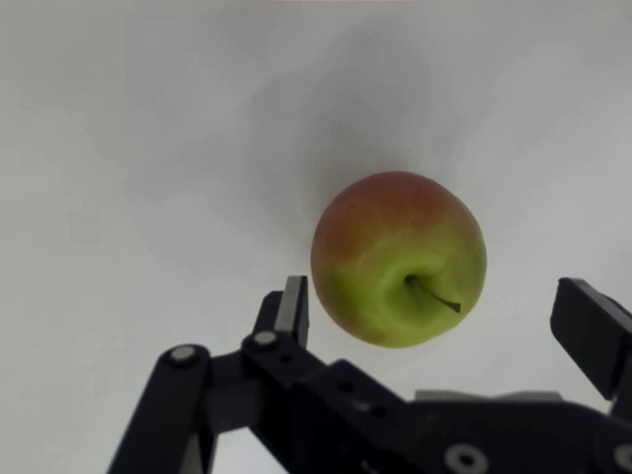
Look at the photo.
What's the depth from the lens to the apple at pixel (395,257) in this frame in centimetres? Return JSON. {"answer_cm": 14.6}
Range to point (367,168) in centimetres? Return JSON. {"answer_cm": 19.8}
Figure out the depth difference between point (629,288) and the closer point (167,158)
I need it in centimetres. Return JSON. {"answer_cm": 5.2}
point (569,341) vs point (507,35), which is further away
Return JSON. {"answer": "point (507,35)"}
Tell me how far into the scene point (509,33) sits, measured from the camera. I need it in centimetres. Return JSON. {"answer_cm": 18.5}
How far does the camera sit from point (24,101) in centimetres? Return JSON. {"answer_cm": 17.4}
